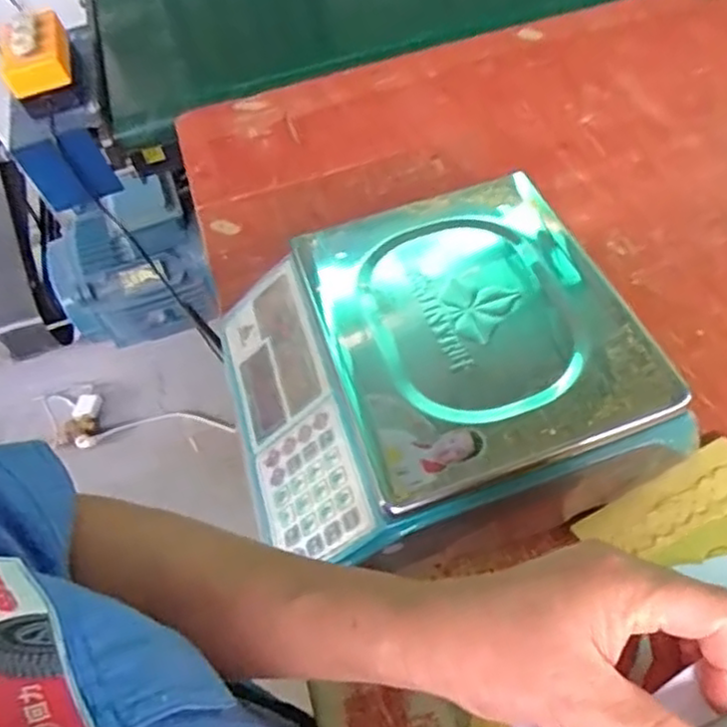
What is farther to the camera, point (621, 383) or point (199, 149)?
point (199, 149)

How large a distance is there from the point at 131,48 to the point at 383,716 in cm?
97.6

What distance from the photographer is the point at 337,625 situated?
0.909 ft

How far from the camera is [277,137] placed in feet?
3.000

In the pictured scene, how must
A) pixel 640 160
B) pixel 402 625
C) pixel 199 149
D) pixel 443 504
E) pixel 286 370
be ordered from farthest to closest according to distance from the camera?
pixel 199 149 > pixel 640 160 > pixel 286 370 > pixel 443 504 > pixel 402 625

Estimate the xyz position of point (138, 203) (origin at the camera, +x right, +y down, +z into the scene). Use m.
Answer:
(-0.430, -0.310, 1.466)

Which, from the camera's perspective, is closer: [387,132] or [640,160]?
[640,160]

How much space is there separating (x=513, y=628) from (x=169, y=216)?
137.0 cm

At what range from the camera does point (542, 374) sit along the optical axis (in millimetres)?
481

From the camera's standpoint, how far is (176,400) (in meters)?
1.734

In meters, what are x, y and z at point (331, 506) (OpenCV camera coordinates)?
(-0.021, 0.102, 0.492)

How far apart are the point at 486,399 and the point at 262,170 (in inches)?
19.94

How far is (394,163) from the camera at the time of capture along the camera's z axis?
855mm

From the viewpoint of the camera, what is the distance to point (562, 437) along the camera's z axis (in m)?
0.449

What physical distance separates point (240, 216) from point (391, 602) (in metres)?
0.640

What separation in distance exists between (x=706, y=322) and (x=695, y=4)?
2.124ft

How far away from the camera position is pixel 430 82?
0.952 meters

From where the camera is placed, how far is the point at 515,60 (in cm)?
96.3

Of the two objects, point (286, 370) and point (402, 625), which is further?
point (286, 370)

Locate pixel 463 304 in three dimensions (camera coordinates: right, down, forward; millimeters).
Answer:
(81, -46, 541)

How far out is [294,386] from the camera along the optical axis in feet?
1.875

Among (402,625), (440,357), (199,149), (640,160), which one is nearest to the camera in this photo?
(402,625)

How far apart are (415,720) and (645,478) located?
0.817 feet
